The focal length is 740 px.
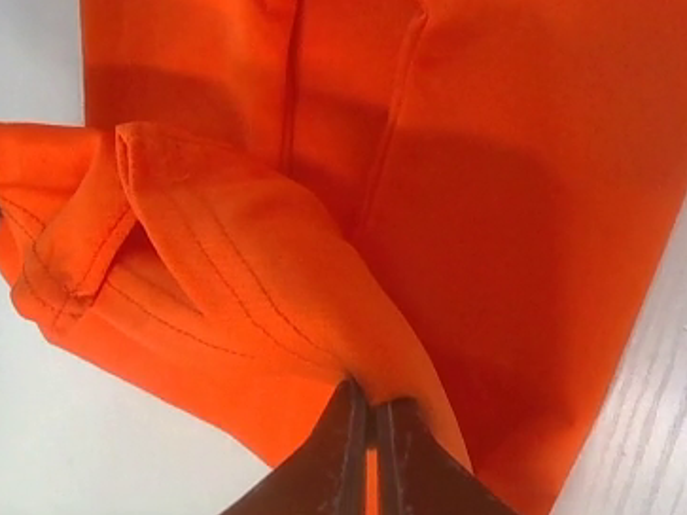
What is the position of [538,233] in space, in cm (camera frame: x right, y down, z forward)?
(6.2, -0.8, 22.9)

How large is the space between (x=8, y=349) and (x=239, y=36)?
0.820ft

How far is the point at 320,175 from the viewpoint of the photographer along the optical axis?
26.5cm

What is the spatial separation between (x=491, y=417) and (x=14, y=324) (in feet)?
0.913

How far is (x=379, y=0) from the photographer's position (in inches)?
9.38

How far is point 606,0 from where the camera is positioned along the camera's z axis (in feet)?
0.664

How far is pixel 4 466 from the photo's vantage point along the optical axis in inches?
17.55

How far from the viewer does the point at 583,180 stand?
217 mm

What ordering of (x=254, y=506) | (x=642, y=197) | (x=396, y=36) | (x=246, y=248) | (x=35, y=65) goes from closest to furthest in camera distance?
(x=254, y=506) < (x=246, y=248) < (x=642, y=197) < (x=396, y=36) < (x=35, y=65)

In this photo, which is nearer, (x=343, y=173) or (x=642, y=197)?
(x=642, y=197)

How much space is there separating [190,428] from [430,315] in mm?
150

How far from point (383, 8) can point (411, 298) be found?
9.5cm

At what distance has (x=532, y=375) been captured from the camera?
9.41 inches

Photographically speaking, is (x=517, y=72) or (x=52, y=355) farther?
(x=52, y=355)

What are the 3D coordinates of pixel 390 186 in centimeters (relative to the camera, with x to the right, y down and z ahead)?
(1.7, -2.5, 25.1)

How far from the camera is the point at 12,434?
1.415 feet

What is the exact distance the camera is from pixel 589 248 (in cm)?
22.1

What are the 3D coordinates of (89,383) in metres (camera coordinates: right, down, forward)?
(-0.130, 0.064, 0.379)

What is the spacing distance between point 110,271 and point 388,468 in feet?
0.464

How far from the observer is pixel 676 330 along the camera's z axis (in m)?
0.213

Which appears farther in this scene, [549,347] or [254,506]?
[549,347]

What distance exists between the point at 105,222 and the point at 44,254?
3.0 centimetres

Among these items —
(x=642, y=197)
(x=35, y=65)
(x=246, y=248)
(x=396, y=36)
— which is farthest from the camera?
(x=35, y=65)
